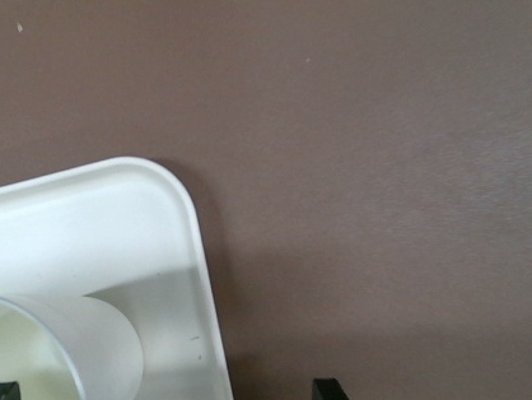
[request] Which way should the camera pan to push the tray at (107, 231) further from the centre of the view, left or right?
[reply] right
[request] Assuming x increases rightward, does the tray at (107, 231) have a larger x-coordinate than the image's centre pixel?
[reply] no
